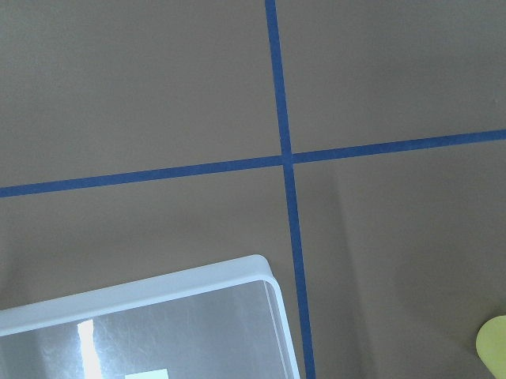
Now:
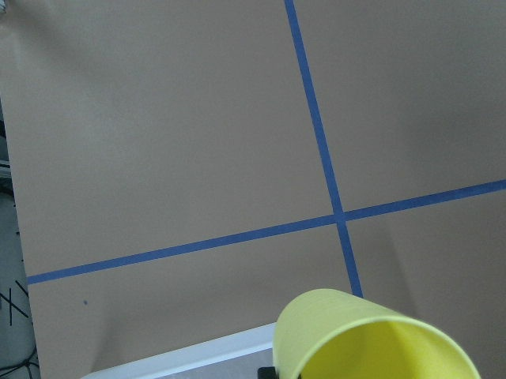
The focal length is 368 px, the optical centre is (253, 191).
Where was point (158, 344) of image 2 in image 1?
[73, 283]
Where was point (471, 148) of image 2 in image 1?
[428, 99]
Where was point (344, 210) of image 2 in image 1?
[293, 152]
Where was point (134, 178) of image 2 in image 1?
[47, 90]
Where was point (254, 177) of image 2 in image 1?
[197, 104]
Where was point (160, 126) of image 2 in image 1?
[83, 27]
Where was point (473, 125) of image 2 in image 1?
[435, 75]
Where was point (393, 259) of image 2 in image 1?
[336, 206]
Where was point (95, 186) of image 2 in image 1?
out of view
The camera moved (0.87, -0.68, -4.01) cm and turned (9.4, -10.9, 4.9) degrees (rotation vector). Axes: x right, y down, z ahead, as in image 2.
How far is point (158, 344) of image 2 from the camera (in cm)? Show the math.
Match in image 1: (73, 283)
Lens distortion: small
With the camera's turn undone = (73, 283) rotated by (-9.4, 10.9, -4.9) degrees = (156, 354)
Parallax in y = 354 - 344 = 10 px
Pixels from centre = 354 - 191 = 163 px
Depth = (focal length * move down - pixels from centre * move ahead) / parallax = (368 * (-0.68) - 163 * (-4.01)) / 10 = (-250.24 - (-653.63)) / 10 = 403.39 / 10 = 40.3 cm
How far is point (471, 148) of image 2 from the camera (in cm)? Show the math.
Match in image 1: (428, 99)
Lens distortion: small
With the camera's turn undone = (428, 99) rotated by (-9.4, 10.9, -4.9) degrees = (509, 136)
Parallax in x = 509 - 471 = 38 px
Pixels from centre = 509 - 253 = 256 px
Depth = (focal length * move right - pixels from centre * move ahead) / parallax = (368 * 0.87 - 256 * (-4.01)) / 38 = (320.16 - (-1026.56)) / 38 = 1346.72 / 38 = 35.4 cm
